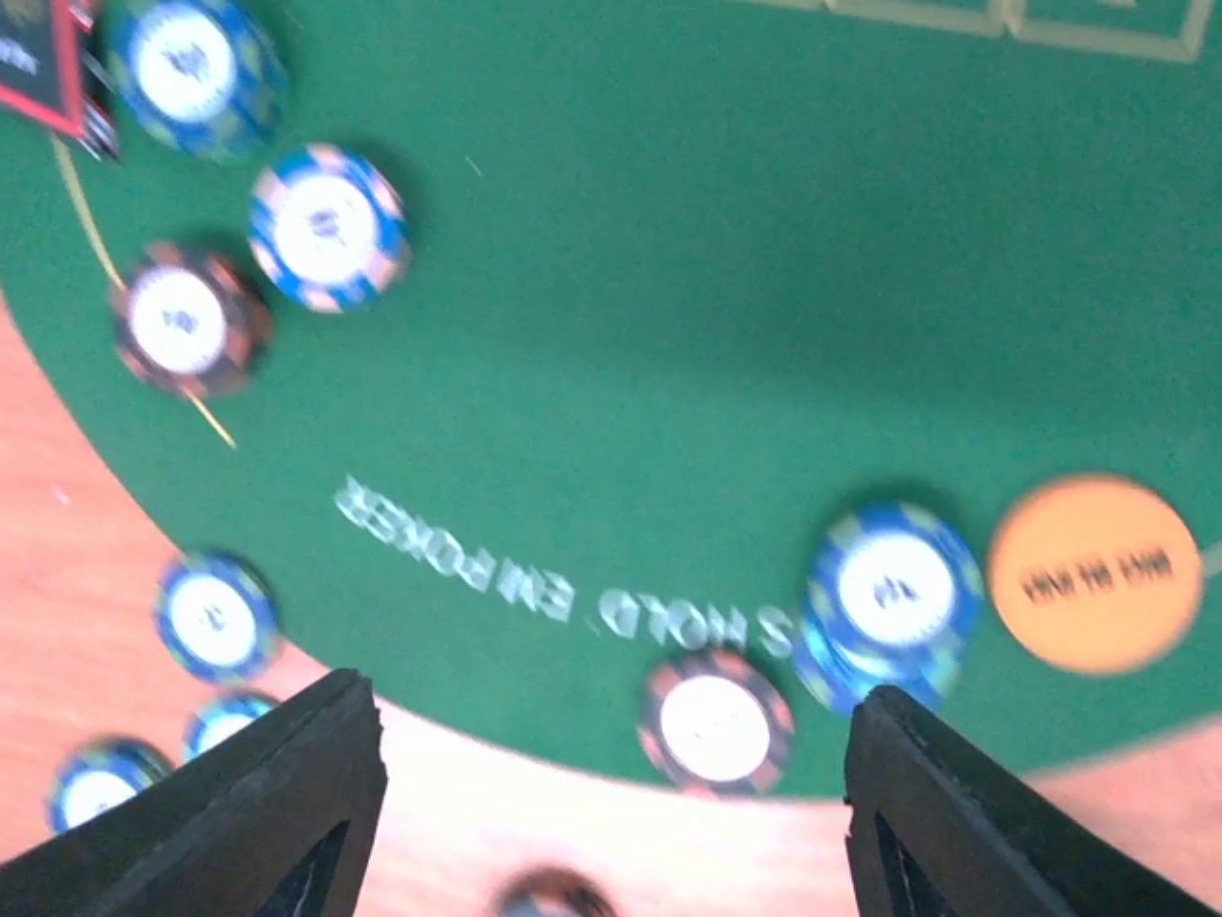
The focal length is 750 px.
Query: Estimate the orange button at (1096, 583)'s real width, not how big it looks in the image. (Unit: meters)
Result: 0.05 meters.
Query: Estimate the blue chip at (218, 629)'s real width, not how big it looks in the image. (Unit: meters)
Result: 0.04 meters.
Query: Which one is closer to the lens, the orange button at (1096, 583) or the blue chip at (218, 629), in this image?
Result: The orange button.
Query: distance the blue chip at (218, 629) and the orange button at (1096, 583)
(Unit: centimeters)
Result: 24 centimeters.
